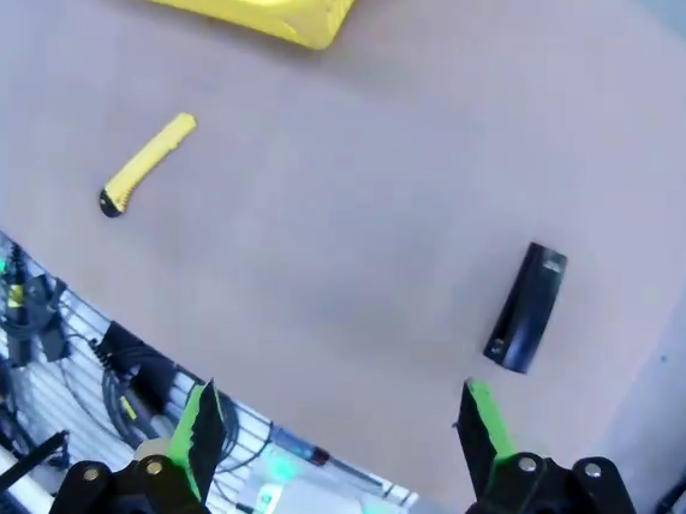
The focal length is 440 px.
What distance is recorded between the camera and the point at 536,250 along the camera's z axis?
1.206 feet

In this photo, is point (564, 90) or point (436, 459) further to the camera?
point (436, 459)

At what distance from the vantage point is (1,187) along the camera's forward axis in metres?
0.469

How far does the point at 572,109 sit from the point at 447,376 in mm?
292

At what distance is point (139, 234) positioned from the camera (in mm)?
443

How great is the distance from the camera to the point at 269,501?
1.872 feet

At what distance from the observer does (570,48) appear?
362 millimetres

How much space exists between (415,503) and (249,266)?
17.89 inches

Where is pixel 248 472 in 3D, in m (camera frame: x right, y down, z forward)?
(-0.145, 0.333, 0.608)

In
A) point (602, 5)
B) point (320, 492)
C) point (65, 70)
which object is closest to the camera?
point (602, 5)

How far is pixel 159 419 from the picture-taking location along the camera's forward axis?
585mm

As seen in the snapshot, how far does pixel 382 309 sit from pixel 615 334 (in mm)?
248

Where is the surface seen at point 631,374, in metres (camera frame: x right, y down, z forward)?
(0.312, 0.126, 0.389)

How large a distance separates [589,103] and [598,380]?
283 millimetres

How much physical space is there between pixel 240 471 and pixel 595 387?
516mm

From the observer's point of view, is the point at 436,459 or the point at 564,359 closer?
the point at 564,359

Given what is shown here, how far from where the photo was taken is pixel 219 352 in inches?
17.51

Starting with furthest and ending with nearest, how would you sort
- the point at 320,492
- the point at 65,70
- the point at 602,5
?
the point at 320,492
the point at 65,70
the point at 602,5

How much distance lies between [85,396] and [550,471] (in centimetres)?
77.3

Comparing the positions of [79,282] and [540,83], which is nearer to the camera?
[540,83]

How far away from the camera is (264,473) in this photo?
0.598m

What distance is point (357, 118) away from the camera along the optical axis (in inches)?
15.73

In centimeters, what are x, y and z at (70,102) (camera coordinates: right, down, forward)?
(-33.4, -19.0, 44.0)
